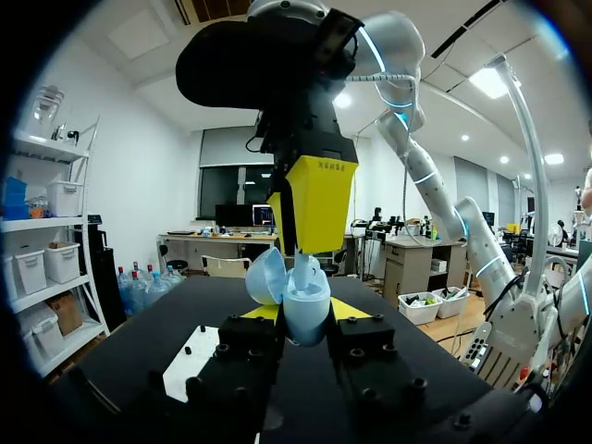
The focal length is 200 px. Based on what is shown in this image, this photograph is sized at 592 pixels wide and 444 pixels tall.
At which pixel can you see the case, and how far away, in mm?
(305,308), 94 mm

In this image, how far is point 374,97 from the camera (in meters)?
1.878

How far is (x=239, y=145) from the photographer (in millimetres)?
2953

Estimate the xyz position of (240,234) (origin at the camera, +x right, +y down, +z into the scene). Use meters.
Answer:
(-0.870, 0.114, 2.508)

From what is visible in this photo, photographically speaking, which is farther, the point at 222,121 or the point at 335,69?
the point at 222,121

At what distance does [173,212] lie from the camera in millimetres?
2549

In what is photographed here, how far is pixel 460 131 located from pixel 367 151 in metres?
1.715

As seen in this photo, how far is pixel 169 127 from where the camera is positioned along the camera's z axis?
2.132 m

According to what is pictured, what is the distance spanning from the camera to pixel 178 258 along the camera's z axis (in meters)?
2.596

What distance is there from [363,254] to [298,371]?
2450 millimetres

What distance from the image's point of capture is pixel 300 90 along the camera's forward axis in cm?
8.5

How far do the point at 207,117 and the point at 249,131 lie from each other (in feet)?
2.647

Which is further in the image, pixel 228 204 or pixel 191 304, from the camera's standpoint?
pixel 228 204

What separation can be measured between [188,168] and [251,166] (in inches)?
45.53

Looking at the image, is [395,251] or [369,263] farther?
[369,263]

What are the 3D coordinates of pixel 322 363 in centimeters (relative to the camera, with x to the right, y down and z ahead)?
(2.9, 23.2, 27.0)

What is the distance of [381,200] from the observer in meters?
3.019

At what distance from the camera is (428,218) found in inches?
96.47
